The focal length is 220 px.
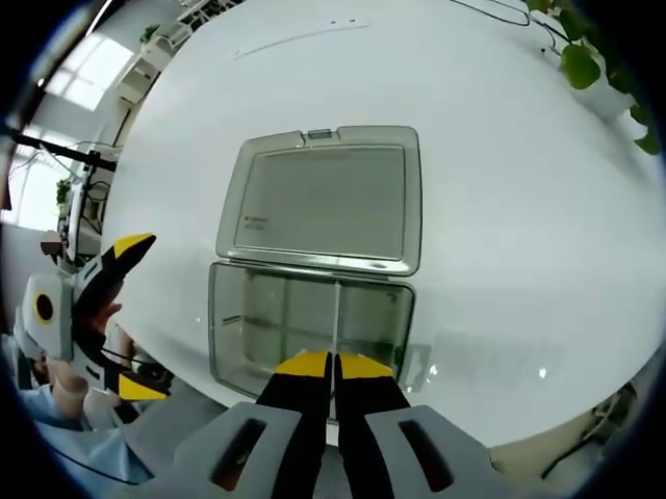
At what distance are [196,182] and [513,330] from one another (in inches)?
15.64

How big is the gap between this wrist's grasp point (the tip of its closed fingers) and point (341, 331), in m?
0.055

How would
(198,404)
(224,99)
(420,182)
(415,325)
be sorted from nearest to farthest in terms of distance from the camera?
(420,182)
(415,325)
(198,404)
(224,99)

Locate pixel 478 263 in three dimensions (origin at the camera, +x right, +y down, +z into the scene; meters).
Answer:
(0.120, 0.007, 0.155)

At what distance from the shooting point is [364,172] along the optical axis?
16.0 cm

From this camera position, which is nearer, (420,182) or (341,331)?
(420,182)

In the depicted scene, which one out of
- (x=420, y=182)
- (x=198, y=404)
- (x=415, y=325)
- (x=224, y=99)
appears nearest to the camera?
(x=420, y=182)

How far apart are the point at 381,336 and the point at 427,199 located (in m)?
0.121

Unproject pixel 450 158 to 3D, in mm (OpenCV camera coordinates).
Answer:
(105, -87, 165)

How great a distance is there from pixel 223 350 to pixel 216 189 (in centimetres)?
18.2

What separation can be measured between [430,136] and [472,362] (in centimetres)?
20.8

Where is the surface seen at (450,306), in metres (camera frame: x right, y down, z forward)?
(0.095, 0.042, 0.159)

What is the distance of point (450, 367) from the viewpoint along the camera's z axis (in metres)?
0.154

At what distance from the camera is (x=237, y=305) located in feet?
0.660

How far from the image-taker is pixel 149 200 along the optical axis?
0.284m

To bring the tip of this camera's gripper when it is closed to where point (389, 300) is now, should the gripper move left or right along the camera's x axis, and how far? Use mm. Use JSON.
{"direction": "right", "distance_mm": 42}

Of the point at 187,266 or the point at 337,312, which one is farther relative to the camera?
the point at 187,266

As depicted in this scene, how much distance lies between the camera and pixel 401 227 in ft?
0.479

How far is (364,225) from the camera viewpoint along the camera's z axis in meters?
0.156

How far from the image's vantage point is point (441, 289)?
16.2 cm

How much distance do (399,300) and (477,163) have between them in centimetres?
14.4

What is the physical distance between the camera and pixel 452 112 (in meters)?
0.164

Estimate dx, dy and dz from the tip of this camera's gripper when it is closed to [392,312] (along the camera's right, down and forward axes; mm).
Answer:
(44, -15, 45)

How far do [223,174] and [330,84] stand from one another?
0.167 m

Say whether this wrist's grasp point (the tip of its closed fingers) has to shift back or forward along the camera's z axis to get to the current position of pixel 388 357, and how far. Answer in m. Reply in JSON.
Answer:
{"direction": "forward", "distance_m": 0.043}

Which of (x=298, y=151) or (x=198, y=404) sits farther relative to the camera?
(x=198, y=404)

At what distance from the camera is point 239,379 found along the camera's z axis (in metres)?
0.170
